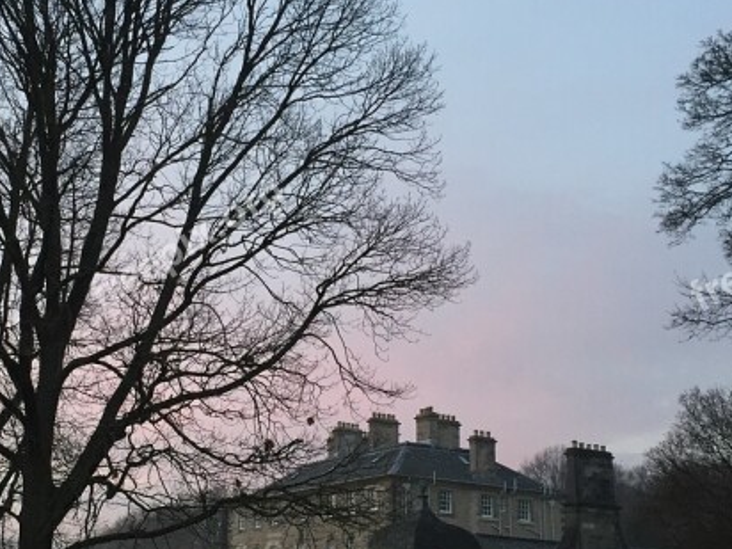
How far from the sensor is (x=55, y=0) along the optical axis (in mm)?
19156

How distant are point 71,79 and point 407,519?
99.4 ft

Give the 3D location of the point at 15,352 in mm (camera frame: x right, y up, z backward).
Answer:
(-6077, -1351, -17908)

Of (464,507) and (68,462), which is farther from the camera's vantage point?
(464,507)

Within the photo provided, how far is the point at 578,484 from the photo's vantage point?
2104 inches

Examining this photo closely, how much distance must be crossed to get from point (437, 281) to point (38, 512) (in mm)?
8636

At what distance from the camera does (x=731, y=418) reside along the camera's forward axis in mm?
49547

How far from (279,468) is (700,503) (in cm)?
3776

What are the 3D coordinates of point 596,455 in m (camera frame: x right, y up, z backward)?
(11.01, -8.80, -53.15)

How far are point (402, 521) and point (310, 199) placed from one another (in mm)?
27423

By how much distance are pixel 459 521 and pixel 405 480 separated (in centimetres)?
646

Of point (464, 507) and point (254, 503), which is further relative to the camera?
point (464, 507)

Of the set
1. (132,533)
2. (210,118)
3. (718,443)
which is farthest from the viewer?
(718,443)

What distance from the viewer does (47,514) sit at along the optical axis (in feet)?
60.9

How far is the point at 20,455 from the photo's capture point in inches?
740

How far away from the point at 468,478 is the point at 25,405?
1992 inches

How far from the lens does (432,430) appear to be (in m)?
67.7

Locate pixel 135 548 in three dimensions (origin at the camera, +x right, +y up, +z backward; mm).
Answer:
(-4044, -4827, -18328)

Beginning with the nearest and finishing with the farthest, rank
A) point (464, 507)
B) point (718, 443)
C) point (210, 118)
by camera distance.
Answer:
point (210, 118) → point (718, 443) → point (464, 507)

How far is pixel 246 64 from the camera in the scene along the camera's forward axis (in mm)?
21396

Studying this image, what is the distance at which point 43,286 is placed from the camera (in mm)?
19206

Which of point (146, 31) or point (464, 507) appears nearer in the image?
point (146, 31)

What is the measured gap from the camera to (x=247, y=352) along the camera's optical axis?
19.1 metres
